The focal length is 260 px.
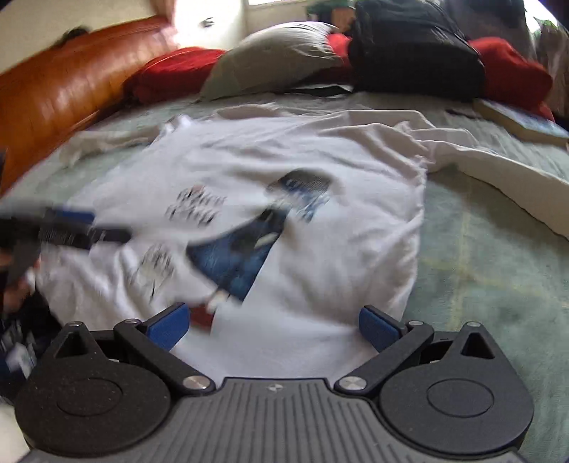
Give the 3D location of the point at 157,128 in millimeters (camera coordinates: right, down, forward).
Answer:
(-246, -239, 468)

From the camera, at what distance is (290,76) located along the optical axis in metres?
0.619

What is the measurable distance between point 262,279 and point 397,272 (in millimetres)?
88

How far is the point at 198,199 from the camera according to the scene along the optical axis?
0.851 feet

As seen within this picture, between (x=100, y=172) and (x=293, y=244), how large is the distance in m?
0.433

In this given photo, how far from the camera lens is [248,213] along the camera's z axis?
22.7cm

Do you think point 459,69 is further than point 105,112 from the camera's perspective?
No

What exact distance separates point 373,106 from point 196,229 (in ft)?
1.390

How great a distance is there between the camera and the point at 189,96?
85.7 cm

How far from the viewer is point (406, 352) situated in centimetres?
6.9

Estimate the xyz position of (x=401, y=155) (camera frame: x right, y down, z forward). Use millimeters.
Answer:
(137, -98, 257)

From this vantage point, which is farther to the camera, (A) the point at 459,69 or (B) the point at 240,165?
(A) the point at 459,69

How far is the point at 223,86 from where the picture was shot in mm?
681

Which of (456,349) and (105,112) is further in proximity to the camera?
(105,112)

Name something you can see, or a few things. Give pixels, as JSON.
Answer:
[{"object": "wooden headboard", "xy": [60, 95]}]

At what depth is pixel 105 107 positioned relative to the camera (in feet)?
3.452

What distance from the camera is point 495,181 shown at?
20.1cm

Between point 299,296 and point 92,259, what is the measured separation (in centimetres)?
21.1
